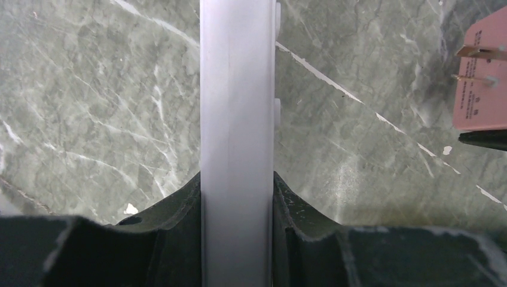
- How far is the long white socket strip at <238, 27> in front of your fingers, counting only the direction they point?
- ~0.020 m
